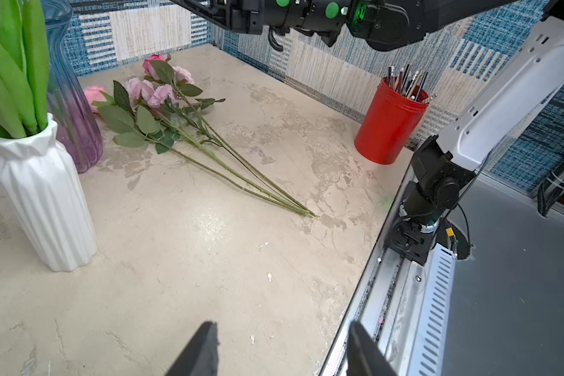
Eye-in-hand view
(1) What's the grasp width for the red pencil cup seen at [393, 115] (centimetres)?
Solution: 10.3 cm
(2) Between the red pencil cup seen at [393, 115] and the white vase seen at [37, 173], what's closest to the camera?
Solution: the white vase
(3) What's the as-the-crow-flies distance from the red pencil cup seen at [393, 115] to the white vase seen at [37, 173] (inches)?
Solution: 22.5 in
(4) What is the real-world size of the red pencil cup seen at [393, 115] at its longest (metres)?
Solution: 0.149 m
